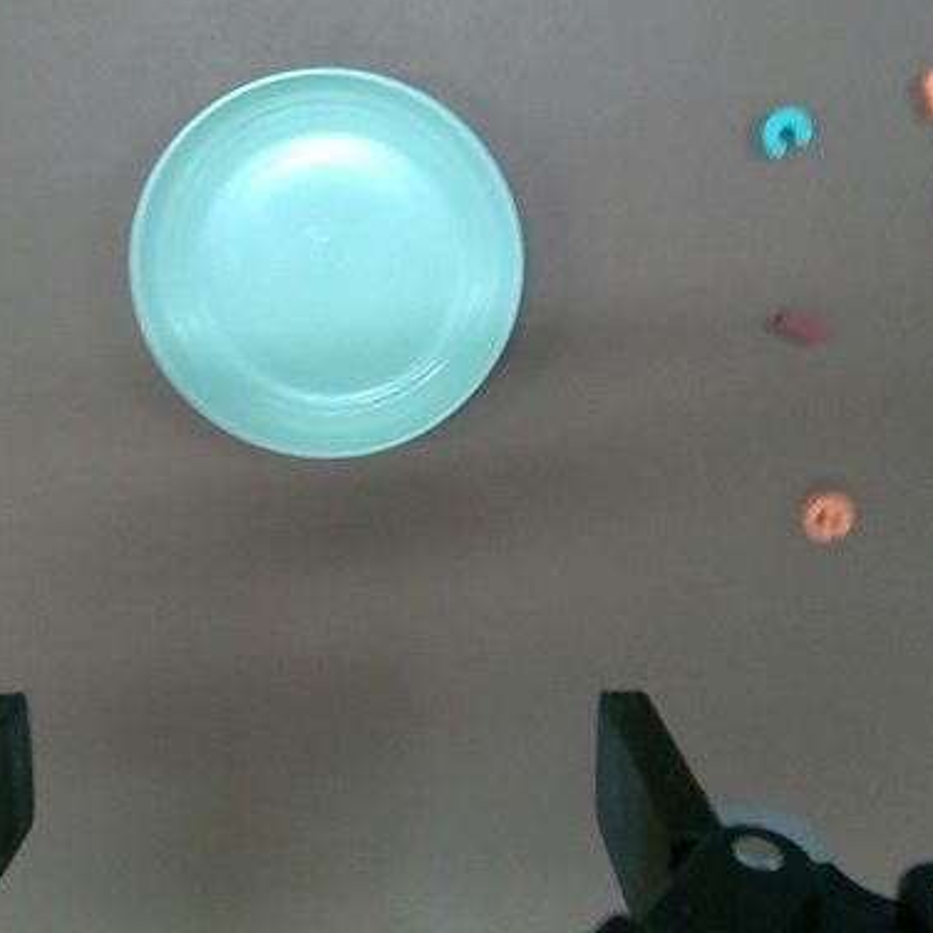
| true width of the green plate at (328, 239) (centimetres) | 19.7 |
| camera depth of the green plate at (328, 239) (centimetres) | 50.4 |
